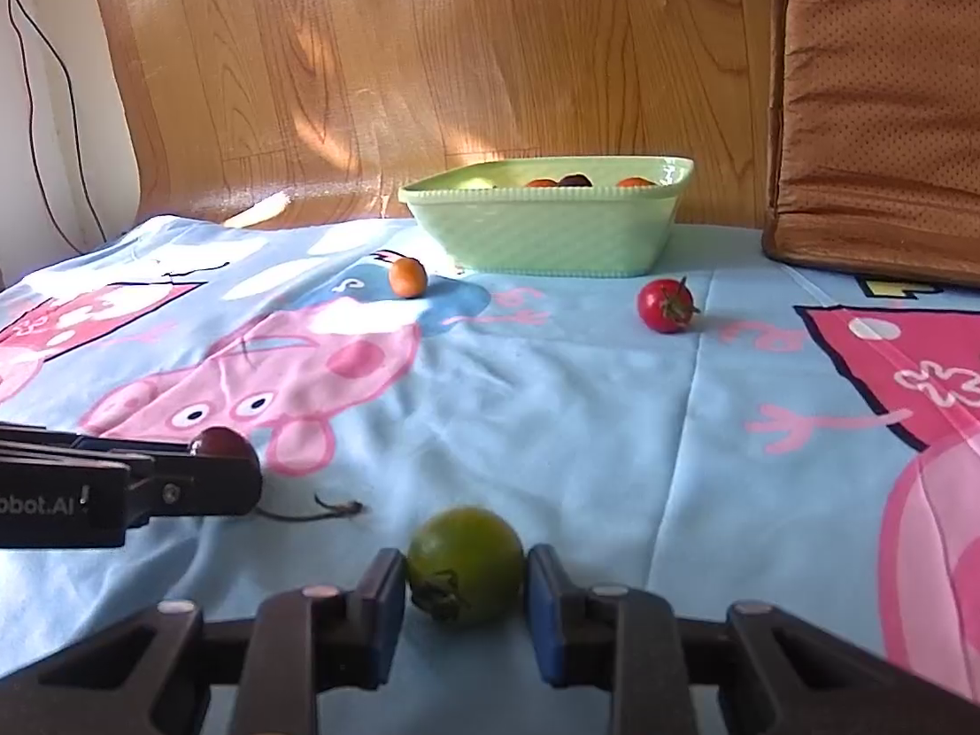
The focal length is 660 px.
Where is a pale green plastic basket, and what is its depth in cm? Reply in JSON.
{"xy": [489, 221], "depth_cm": 36.6}
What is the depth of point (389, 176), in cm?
59.7
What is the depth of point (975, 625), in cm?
12.2
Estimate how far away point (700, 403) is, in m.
0.229
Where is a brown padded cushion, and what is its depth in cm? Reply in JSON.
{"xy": [971, 121], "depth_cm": 34.7}
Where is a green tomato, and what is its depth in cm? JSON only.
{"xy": [465, 557], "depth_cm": 13.9}
